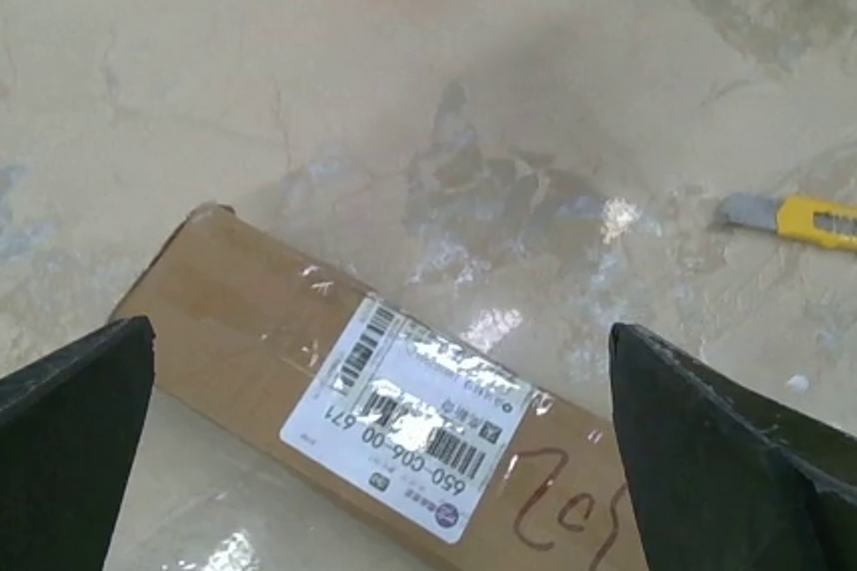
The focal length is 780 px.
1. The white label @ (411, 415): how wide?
The real width of the white label @ (411, 415) is roughly 7.6 cm.
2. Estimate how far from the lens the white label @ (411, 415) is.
The white label @ (411, 415) appears at a camera distance of 29.1 cm.
